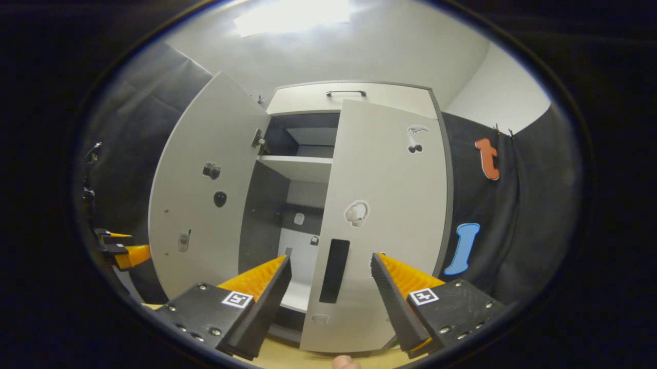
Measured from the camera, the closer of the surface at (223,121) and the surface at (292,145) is the surface at (223,121).
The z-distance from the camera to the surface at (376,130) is 31.8 cm.
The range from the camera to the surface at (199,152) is 21.4 cm.
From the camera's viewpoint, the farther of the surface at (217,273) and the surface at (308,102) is the surface at (308,102).
